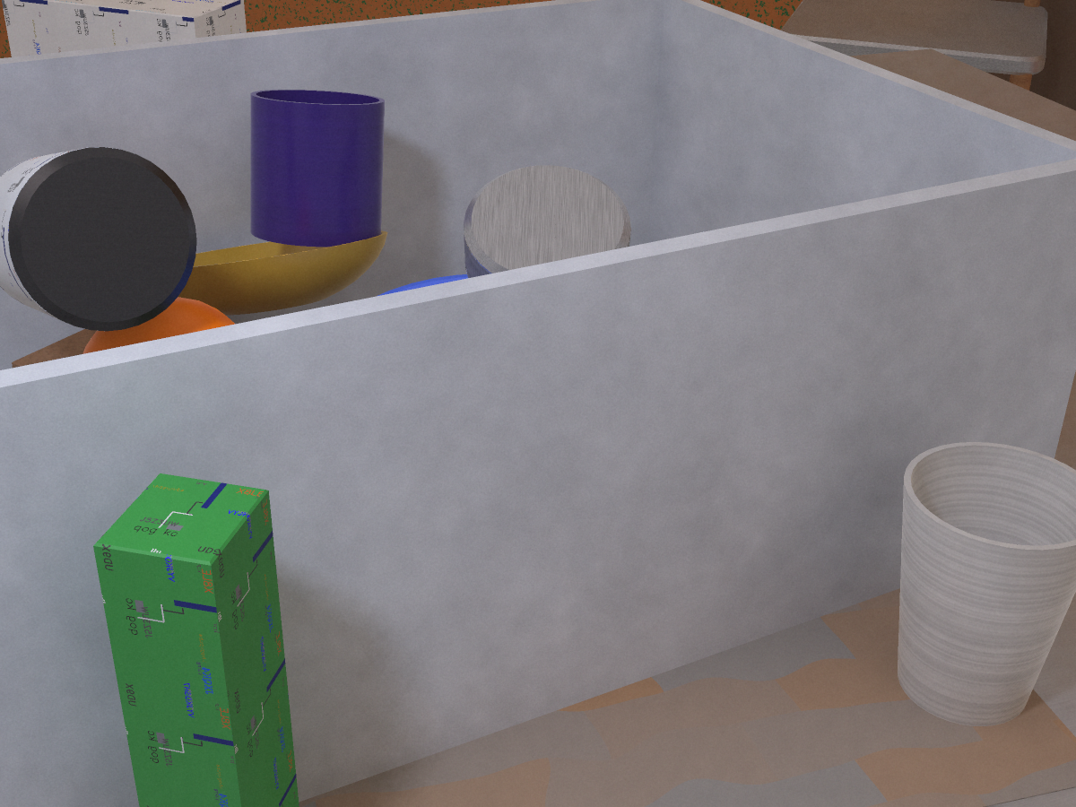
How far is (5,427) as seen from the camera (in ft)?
1.421

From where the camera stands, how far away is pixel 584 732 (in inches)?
23.95

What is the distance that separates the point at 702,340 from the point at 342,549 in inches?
6.73

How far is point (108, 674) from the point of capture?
0.494m

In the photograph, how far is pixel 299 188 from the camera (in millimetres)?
736

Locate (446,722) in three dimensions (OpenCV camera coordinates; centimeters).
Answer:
(-4.0, 14.0, 59.0)

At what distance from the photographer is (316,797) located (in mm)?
571

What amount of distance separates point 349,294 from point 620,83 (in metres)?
0.242

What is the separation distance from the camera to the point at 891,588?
703mm

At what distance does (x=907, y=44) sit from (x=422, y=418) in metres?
1.951

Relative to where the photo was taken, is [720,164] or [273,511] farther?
[720,164]

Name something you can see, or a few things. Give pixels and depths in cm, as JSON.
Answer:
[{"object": "cup", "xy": [982, 586], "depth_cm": 56.9}, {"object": "bowl", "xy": [277, 274], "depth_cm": 72.2}]

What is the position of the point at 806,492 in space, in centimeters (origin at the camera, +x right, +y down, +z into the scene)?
(12.7, 4.2, 63.6)

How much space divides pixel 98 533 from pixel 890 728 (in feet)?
1.187

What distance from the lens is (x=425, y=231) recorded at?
0.925 metres

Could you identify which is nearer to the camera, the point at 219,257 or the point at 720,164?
the point at 219,257

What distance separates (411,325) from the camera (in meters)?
0.489

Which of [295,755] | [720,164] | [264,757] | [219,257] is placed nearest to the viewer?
[264,757]
